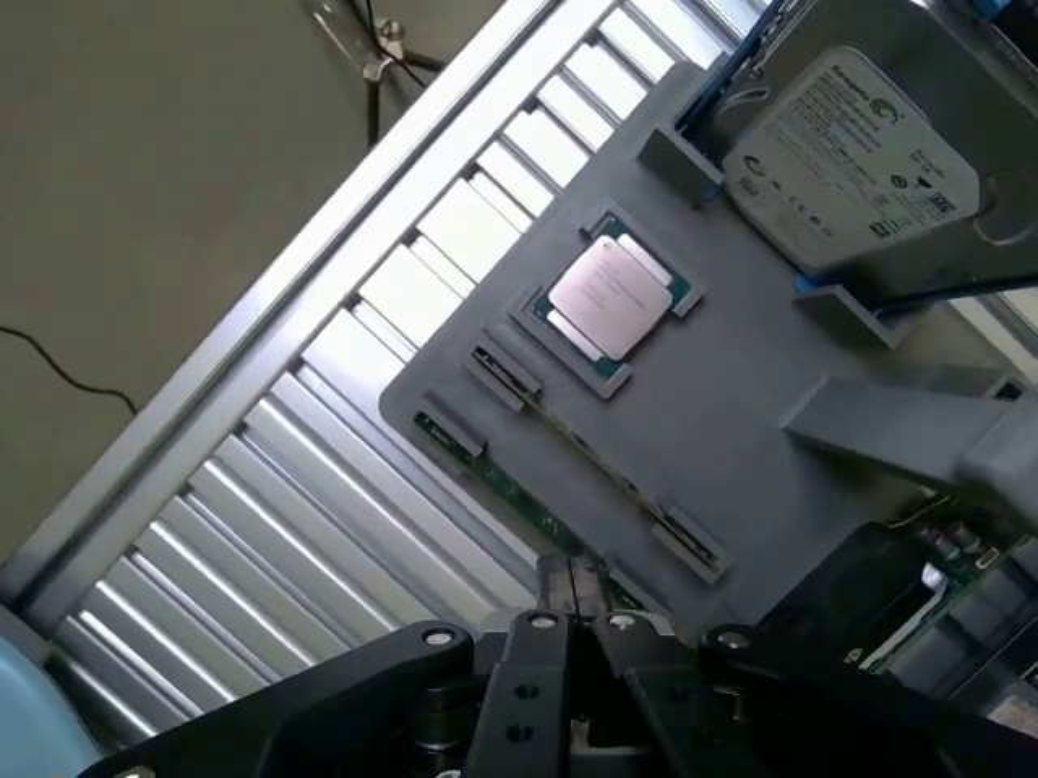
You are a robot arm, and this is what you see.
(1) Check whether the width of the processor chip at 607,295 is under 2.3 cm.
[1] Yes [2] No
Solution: 2
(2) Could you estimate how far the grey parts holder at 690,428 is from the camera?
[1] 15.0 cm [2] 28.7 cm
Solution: 2
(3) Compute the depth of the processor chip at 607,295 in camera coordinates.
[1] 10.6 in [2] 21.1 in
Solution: 1
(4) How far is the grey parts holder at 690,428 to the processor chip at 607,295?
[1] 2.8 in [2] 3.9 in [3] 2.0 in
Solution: 1
